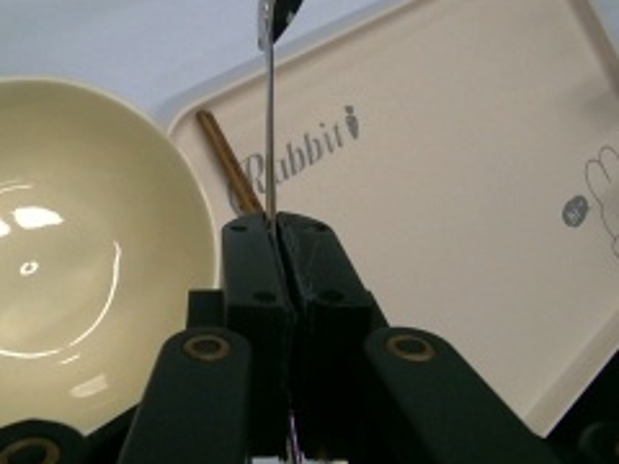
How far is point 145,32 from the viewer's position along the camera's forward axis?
0.280 m

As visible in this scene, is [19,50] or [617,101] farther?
[617,101]

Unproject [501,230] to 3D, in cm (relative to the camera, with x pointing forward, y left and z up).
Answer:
(38.6, -12.1, 0.0)

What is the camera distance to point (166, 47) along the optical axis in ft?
0.933

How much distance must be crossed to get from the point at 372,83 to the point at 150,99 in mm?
140

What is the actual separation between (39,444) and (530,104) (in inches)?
16.82

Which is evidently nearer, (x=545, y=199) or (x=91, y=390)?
(x=91, y=390)

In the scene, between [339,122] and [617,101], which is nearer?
[339,122]

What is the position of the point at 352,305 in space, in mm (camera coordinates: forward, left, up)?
(83, -6, -11)

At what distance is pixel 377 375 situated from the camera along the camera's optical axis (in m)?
0.071

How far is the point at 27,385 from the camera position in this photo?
0.659 ft

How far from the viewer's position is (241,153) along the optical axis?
0.291 m

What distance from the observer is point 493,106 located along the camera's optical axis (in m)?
0.405

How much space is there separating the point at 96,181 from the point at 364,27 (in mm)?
198

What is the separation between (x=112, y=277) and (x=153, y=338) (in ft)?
0.128

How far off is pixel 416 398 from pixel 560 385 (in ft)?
1.165

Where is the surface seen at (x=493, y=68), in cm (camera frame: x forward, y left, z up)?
(41.2, -12.3, 11.2)

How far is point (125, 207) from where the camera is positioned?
229 millimetres

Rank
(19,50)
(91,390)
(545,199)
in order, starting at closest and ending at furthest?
(91,390), (19,50), (545,199)

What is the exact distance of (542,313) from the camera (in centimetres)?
39.2

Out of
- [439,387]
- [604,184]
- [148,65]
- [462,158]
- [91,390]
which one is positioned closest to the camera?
[439,387]

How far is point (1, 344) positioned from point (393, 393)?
0.632ft

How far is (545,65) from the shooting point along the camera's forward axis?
0.444 meters
